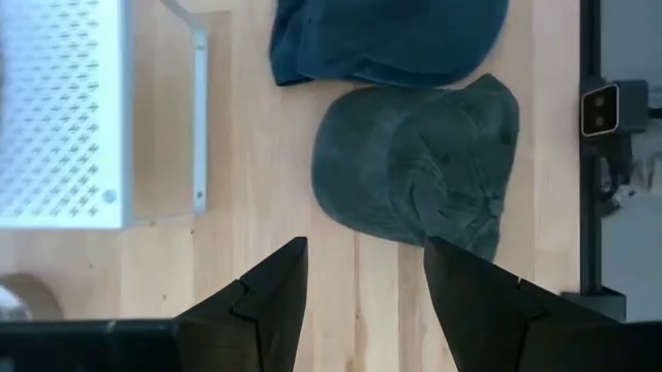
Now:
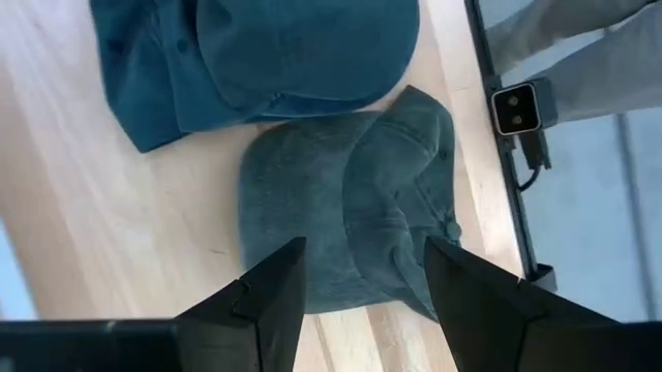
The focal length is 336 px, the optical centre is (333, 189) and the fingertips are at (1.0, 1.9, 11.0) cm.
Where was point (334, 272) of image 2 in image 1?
[372, 196]
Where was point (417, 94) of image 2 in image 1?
[490, 80]
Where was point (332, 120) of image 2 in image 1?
[411, 91]
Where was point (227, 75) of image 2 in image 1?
[325, 38]
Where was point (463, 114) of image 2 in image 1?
[547, 109]
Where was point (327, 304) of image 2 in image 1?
[363, 225]
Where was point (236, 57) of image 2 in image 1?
[331, 26]
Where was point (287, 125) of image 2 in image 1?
[374, 88]
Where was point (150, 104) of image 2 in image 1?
[287, 56]
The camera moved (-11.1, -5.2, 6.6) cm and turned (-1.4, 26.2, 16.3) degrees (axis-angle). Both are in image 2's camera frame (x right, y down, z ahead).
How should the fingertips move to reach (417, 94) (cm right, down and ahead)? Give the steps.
Same point in image 1: (490, 80)
Lens distortion: small
Without the rotation = (490, 80) rotated by (1.4, -26.2, -16.3) degrees = (294, 63)
Parallax in x = 294 - 417 = -123 px
Pixels from centre = 294 - 333 = -39 px
Depth = (focal length * move right - pixels from centre * move ahead) / parallax = (336 * (-11.1) - (-39) * 6.6) / (-123) = (-3729.6 - (-257.4)) / (-123) = -3472.2 / (-123) = 28.2 cm
Right of the camera = (x - centre x) * depth / focal length = (417 - 333) * 28.2 / 336 = 7.0 cm
Down from the camera = (y - centre y) * depth / focal length = (94 - 189) * 28.2 / 336 = -8.0 cm
From the fingertips = (right, down, depth) - fingertips = (7.0, -8.0, 28.2) - (1.0, 1.9, 11.0) = (6.0, -9.9, 17.2) cm
If I closed now, would that point be between the fingertips? no
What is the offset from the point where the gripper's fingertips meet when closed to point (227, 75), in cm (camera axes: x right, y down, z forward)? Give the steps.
Same point in image 1: (325, 38)
Lens distortion: small
Without the rotation = (325, 38) rotated by (1.4, -26.2, -16.3) degrees = (104, 37)
Parallax in x = 104 - 227 = -123 px
Pixels from centre = 104 - 333 = -229 px
Depth = (focal length * move right - pixels from centre * move ahead) / parallax = (336 * (-11.1) - (-229) * 6.6) / (-123) = (-3729.6 - (-1511.4)) / (-123) = -2218.2 / (-123) = 18.0 cm
Right of the camera = (x - centre x) * depth / focal length = (227 - 333) * 18.0 / 336 = -5.7 cm
Down from the camera = (y - centre y) * depth / focal length = (75 - 189) * 18.0 / 336 = -6.1 cm
From the fingertips = (right, down, depth) - fingertips = (-5.7, -6.1, 18.0) - (1.0, 1.9, 11.0) = (-6.7, -8.0, 7.0) cm
If I closed now, would that point be between the fingertips? no
